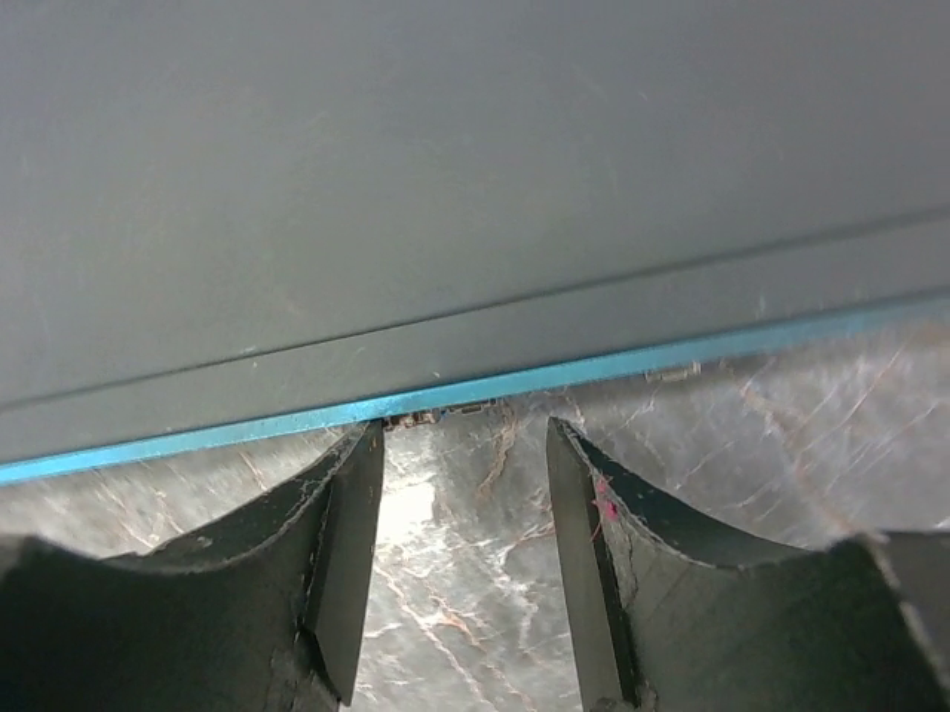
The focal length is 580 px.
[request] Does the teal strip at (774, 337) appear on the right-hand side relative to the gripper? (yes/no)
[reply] Yes
